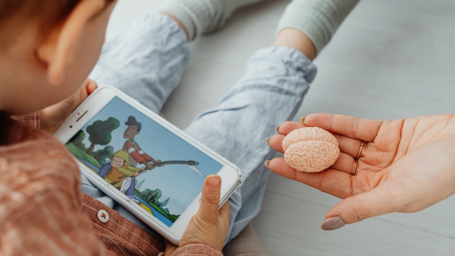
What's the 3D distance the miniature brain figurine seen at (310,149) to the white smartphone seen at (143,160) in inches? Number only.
5.6
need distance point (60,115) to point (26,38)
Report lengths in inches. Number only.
8.0
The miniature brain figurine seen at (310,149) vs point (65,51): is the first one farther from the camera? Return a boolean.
True
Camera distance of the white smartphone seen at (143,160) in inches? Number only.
19.3
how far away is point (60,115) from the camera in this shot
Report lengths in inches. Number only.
20.7
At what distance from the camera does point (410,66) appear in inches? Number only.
24.8
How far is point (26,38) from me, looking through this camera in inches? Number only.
13.0
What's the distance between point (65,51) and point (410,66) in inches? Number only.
16.6
